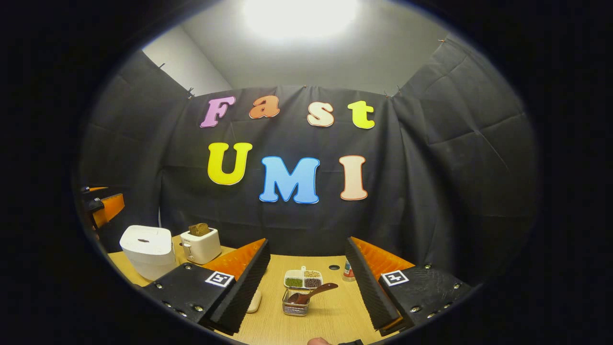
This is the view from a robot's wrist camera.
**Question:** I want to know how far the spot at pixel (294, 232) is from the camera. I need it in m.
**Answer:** The depth is 0.86 m.

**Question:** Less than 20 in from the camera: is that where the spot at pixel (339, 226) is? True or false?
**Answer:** False.

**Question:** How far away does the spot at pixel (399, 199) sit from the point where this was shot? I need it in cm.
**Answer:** Around 80 cm.

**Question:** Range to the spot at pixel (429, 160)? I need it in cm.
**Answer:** Roughly 67 cm.

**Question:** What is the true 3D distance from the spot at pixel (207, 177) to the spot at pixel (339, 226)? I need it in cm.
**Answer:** Roughly 94 cm in a straight line.

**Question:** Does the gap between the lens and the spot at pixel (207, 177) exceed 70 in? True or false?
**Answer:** False.

